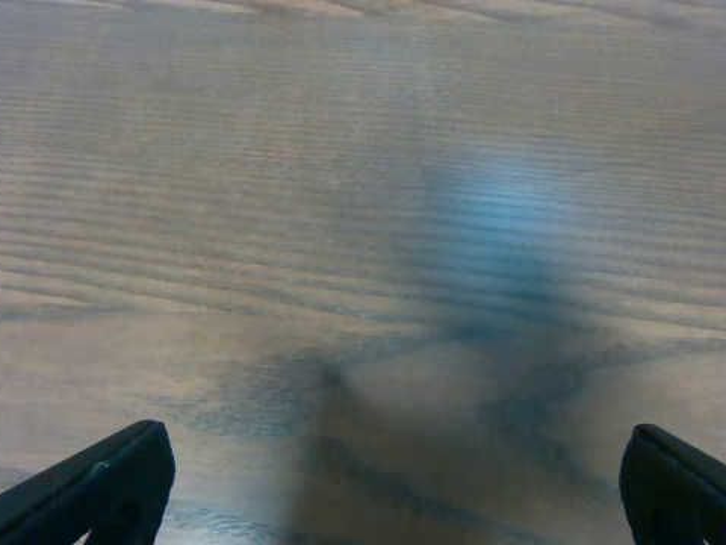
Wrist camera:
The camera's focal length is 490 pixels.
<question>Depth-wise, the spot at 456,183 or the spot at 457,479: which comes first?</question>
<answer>The spot at 457,479.</answer>
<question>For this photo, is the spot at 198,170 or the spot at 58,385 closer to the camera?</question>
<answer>The spot at 58,385.</answer>
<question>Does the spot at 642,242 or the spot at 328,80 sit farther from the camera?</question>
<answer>The spot at 328,80.</answer>
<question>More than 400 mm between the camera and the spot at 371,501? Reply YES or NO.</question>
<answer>NO.</answer>
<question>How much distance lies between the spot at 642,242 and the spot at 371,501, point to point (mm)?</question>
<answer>153 mm.</answer>
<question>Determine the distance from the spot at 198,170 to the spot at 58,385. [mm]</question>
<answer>108 mm.</answer>
